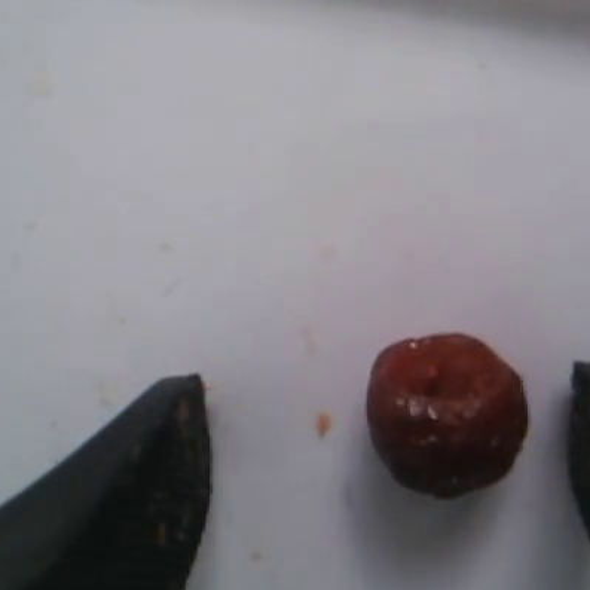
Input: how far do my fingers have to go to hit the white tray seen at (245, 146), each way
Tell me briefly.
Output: Shift 0.9 inches left, 1.6 inches up and 0.7 inches forward.
